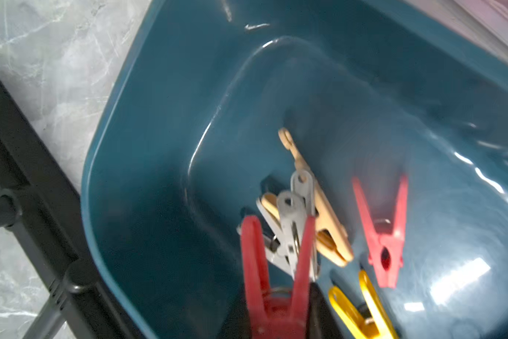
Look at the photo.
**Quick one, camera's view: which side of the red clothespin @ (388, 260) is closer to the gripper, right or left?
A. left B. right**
A.

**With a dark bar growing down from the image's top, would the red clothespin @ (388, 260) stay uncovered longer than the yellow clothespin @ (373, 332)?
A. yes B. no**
B.

